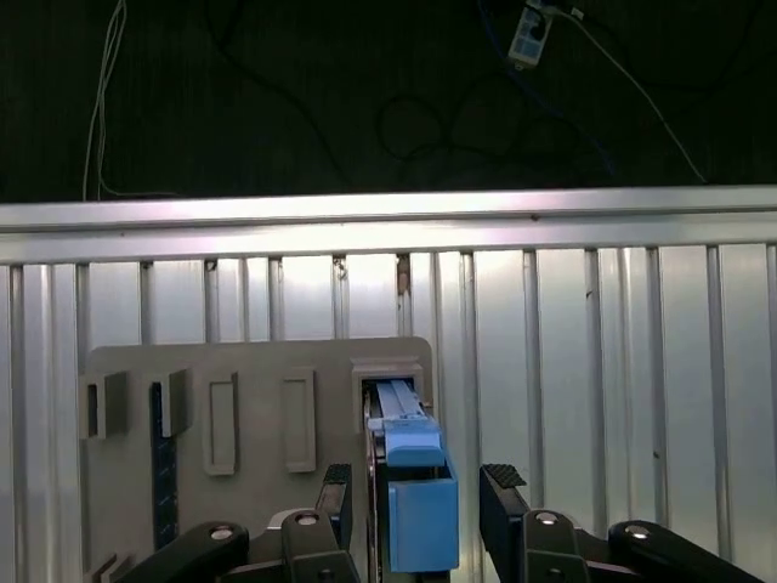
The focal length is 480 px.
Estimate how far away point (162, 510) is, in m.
0.266
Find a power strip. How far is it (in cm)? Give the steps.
Position in the image: (525, 54)
Edges: (516, 29), (546, 39)
Size in the image = √((546 - 516)² + (39 - 29)²) = 32 px
Actual size ≈ 7.5 cm
Distance from the camera = focal length × actual size / size in the image = 480 × 7.5 / 32 = 112.5 cm
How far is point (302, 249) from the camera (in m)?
0.299
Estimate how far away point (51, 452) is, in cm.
29.1
